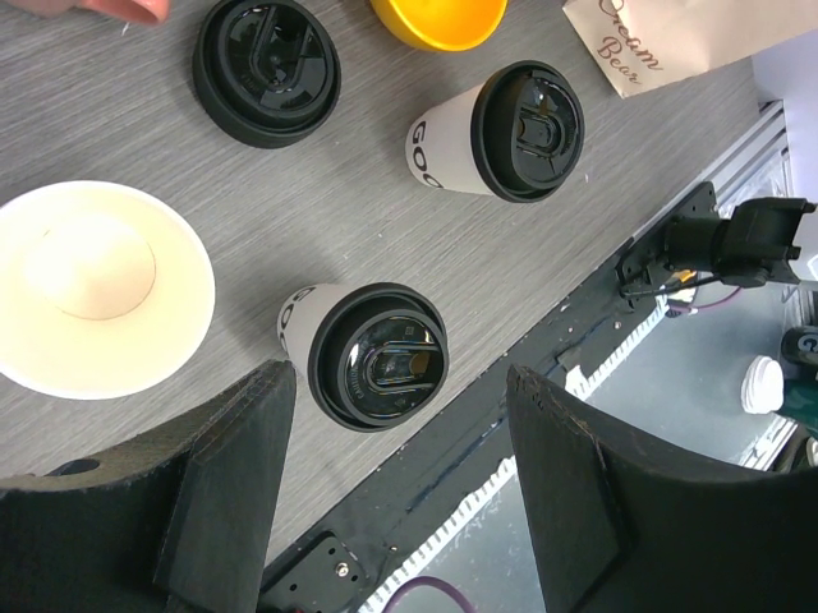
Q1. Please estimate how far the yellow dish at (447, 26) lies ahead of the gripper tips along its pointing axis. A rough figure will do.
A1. ~317 mm

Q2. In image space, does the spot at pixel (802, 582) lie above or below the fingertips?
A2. Below

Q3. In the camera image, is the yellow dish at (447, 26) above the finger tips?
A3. Yes

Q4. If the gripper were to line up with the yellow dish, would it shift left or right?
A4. Right

